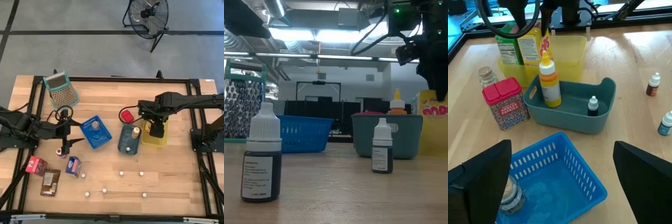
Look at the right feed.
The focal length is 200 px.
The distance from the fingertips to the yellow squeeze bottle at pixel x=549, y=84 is 11 inches.
